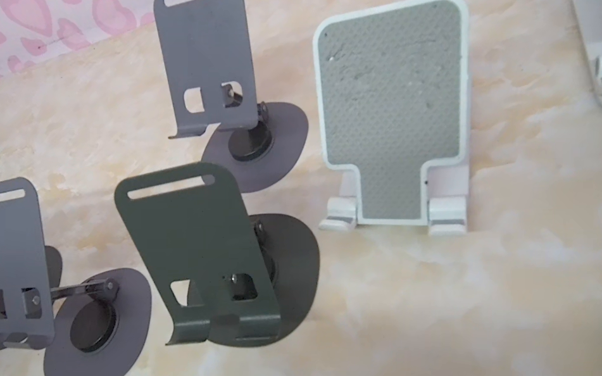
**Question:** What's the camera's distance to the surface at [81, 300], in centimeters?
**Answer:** Approximately 27.4 centimeters.

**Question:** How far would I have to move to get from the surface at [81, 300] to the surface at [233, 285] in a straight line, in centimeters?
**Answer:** About 14.7 centimeters, straight-line.

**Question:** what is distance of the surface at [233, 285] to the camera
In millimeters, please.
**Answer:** Roughly 198 millimeters.

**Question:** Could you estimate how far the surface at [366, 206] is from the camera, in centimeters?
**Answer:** 22.9 centimeters or so.

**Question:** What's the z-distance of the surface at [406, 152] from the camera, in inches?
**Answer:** I'd say 8.5 inches.

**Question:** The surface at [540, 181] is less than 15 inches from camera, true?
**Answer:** Yes

